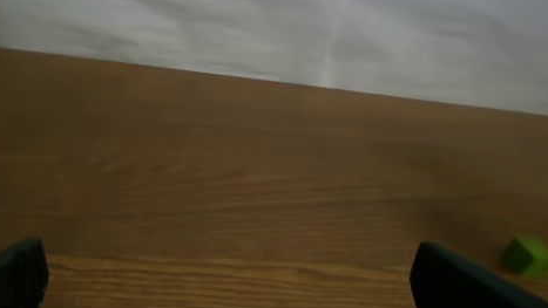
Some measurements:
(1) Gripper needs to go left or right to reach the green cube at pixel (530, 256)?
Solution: right
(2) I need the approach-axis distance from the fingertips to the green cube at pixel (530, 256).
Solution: 0.205 m
